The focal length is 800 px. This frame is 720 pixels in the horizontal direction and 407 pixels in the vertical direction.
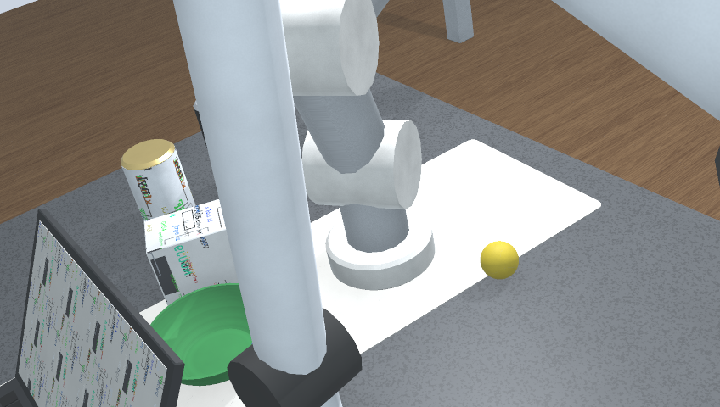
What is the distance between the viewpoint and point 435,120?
3.756ft

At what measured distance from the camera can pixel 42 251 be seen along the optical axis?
2.525 feet

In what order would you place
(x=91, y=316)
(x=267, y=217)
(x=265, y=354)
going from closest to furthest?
(x=267, y=217) → (x=265, y=354) → (x=91, y=316)

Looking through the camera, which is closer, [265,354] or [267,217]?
[267,217]

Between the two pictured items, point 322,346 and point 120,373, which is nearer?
point 322,346

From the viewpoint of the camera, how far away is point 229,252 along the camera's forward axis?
86.1 cm

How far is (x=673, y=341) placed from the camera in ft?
2.39

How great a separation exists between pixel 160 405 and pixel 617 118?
2.27 m

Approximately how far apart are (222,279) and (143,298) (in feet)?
0.37

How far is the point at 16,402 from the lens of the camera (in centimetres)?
79.8

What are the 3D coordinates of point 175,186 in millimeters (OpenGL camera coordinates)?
(-221, 20, -961)

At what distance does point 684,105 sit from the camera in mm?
2577

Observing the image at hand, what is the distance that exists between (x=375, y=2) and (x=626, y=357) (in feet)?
1.34

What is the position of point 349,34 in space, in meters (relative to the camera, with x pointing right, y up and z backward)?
(-0.009, 0.139, -0.660)

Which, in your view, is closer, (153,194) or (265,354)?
(265,354)

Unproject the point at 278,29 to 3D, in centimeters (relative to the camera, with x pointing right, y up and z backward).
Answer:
(-3.9, 8.3, -38.4)

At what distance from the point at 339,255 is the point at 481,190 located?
0.716 feet

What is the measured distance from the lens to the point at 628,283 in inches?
31.56

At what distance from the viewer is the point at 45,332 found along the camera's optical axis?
2.502 feet

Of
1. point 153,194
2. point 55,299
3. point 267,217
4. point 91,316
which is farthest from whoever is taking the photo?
point 153,194

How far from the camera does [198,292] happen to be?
849mm

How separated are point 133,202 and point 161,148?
181 mm

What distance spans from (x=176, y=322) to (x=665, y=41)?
0.70 meters
